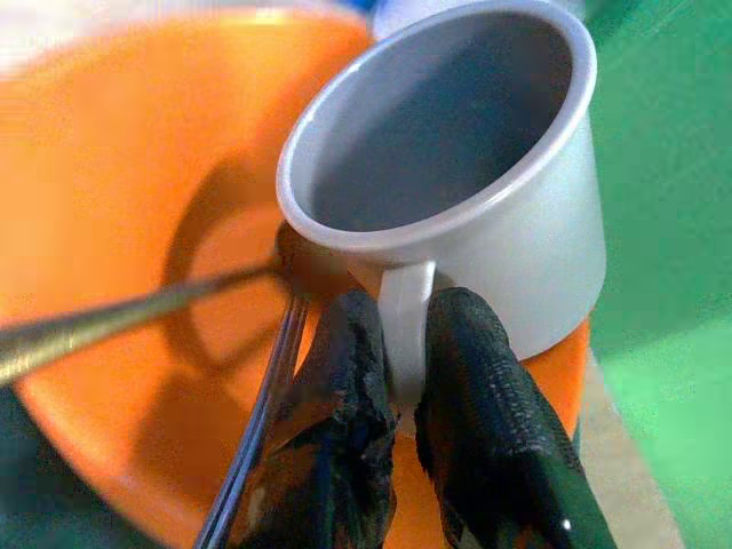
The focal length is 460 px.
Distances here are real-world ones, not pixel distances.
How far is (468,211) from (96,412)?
80 mm

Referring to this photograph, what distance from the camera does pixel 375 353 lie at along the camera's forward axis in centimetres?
7.5

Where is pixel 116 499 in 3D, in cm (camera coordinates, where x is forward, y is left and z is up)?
(8.3, 4.4, -4.1)

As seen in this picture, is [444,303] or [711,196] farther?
[711,196]

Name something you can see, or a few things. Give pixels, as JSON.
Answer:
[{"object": "grey mug", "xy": [458, 172]}]

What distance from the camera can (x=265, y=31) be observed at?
163mm

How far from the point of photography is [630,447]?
9.84 inches

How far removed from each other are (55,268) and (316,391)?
0.249 feet

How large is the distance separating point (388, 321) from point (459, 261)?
0.02 metres

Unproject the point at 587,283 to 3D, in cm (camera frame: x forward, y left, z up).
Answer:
(12.5, -6.0, -0.4)

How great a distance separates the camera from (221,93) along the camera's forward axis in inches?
6.22

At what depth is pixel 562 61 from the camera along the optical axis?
104 mm

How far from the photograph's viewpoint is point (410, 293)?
0.282 feet

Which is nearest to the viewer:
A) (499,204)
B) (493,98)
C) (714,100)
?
(499,204)

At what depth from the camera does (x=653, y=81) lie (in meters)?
0.25

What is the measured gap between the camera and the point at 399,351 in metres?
0.08

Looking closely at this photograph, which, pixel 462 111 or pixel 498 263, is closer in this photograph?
pixel 498 263

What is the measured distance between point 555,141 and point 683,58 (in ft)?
0.71
